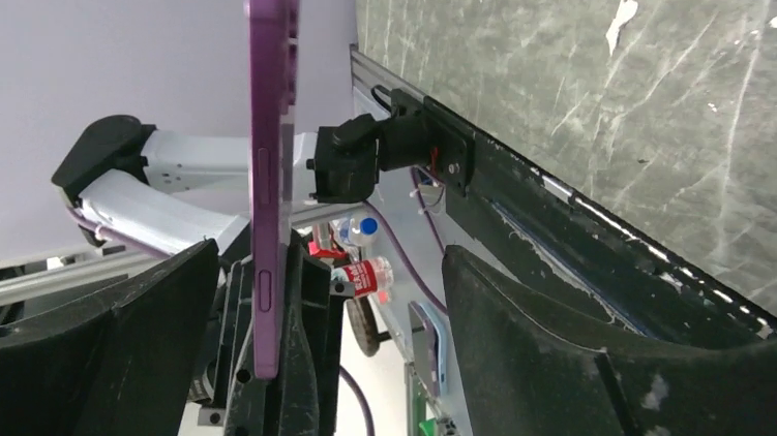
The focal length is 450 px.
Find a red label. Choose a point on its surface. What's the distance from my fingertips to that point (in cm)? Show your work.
Where the fingertips would meet: at (329, 247), depth ≈ 14.9 cm
Red label: at (358, 271), depth ≈ 82.3 cm
Forward = object depth - fingertip depth = 82.3 - 14.9 = 67.4 cm
Right of the fingertips ≈ 2.8 cm
Down from the fingertips ≈ 12.8 cm
Straight-line distance = √(forward² + right² + down²) = √(67.4² + 2.8² + 12.8²) = 68.7 cm
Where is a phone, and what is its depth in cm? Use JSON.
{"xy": [427, 328], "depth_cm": 66.2}
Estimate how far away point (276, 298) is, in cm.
14.5
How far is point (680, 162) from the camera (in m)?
0.25
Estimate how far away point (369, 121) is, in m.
0.51
